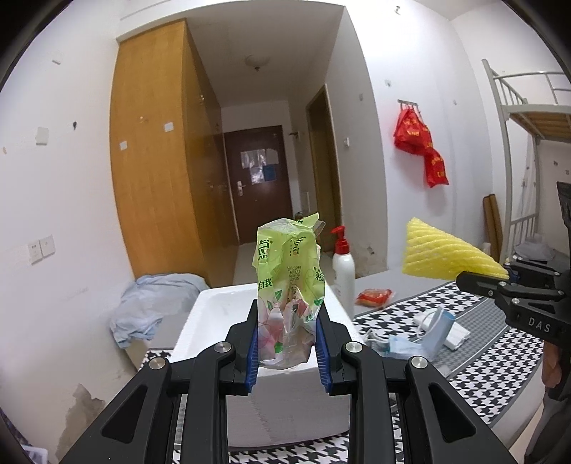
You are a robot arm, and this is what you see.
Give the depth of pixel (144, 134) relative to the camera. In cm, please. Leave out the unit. 108.1
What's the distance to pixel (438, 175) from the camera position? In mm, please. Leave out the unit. 1287
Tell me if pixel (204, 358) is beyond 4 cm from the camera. Yes.
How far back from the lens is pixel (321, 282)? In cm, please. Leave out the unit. 11.3
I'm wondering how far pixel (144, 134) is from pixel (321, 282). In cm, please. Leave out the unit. 156.6
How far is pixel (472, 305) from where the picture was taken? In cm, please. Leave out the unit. 37.5
